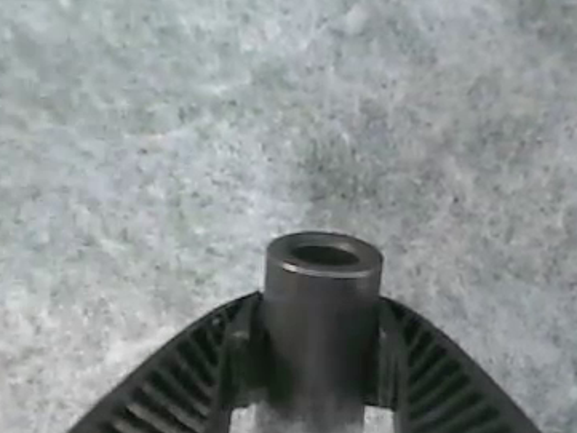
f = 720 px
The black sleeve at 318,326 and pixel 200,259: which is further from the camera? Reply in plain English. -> It would be pixel 200,259.
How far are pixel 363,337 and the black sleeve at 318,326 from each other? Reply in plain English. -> Around 0.8 cm.
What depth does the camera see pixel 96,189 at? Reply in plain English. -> It's about 14.3 cm away.
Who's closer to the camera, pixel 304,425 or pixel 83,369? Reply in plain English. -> Pixel 304,425, I think.
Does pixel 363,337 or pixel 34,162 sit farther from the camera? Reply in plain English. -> Pixel 34,162 is deeper.
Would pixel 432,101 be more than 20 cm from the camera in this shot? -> No.
